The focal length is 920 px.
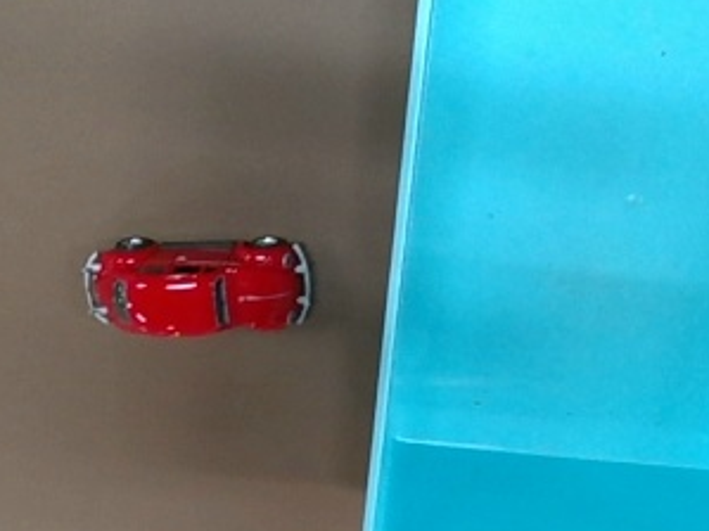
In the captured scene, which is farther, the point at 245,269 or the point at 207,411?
the point at 207,411

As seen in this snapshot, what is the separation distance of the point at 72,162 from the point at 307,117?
0.123m

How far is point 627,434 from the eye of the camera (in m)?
0.517

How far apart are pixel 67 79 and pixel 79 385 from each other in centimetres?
17.0

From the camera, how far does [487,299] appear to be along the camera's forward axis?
0.494 meters

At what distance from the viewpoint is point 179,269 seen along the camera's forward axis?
46.1 centimetres

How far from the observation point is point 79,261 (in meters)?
0.492

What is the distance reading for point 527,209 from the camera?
47.6 cm

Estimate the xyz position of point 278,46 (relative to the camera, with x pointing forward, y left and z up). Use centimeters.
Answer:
(45.2, 3.7, 10.4)

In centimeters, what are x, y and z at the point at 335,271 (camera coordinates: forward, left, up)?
(49.0, 1.0, -0.4)

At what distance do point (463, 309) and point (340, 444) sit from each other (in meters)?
0.108

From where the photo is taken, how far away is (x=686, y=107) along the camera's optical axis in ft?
1.497

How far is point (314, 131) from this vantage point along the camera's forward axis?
1.526ft

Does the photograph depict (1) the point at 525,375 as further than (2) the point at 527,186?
Yes

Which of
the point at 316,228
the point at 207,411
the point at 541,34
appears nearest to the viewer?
the point at 541,34

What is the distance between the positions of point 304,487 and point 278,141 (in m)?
0.204

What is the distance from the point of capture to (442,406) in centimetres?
51.5

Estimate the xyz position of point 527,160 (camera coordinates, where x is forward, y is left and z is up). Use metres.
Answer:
(0.468, -0.086, 0.051)

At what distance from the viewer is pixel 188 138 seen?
0.469 meters

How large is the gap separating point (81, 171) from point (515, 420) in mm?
271

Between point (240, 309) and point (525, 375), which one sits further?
point (525, 375)

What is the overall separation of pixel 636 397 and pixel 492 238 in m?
0.125

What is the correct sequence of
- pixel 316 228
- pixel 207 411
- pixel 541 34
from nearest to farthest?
1. pixel 541 34
2. pixel 316 228
3. pixel 207 411
